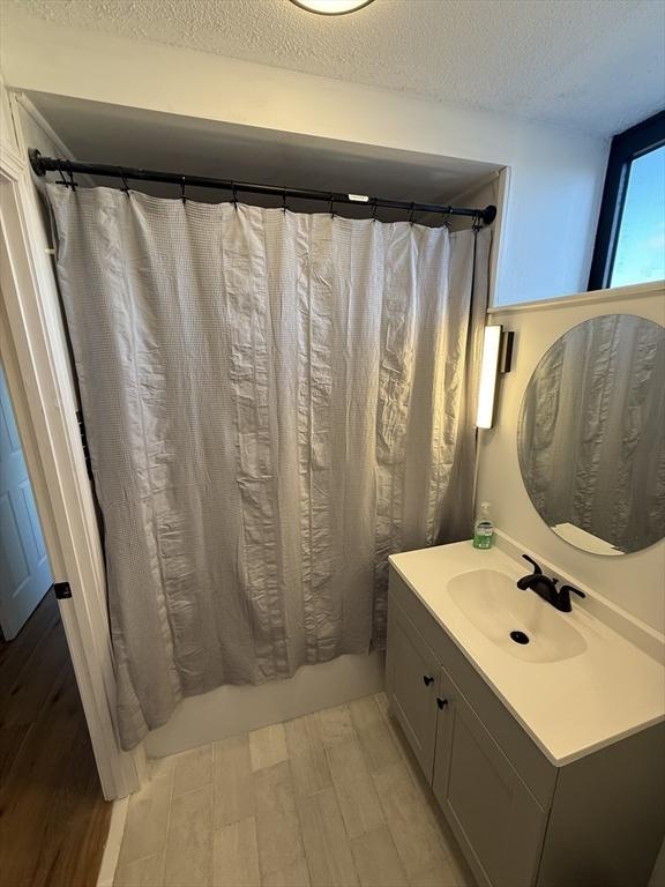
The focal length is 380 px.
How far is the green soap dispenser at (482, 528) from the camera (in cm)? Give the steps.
Edges: (487, 502), (482, 549)
Actual size ≈ 20.5 cm
Apparent size = √((487 - 482)² + (549 - 502)²) = 47 px
Depth = focal length × actual size / apparent size = 380 × 20.5 / 47 = 165.7 cm
